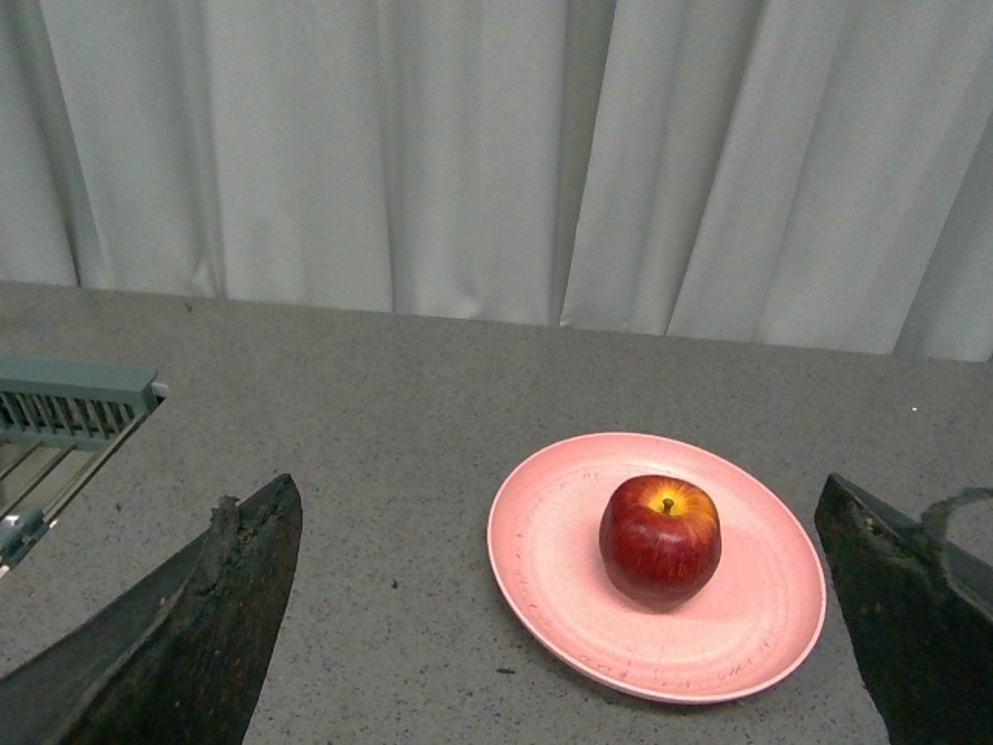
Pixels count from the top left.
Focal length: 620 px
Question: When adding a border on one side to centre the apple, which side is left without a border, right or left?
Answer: Left.

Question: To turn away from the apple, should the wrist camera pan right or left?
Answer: Left.

